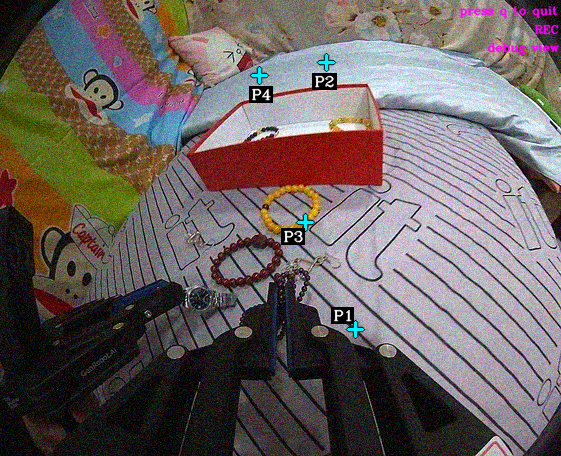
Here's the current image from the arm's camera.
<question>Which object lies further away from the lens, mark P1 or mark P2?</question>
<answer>It's mark P2.</answer>
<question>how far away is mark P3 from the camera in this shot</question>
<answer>Approximately 20.6 cm.</answer>
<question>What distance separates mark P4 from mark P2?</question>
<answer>~24.0 cm</answer>
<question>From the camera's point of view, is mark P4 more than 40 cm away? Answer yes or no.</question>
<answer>Yes.</answer>
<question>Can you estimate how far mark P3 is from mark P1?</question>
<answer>Estimated: 10.8 cm.</answer>
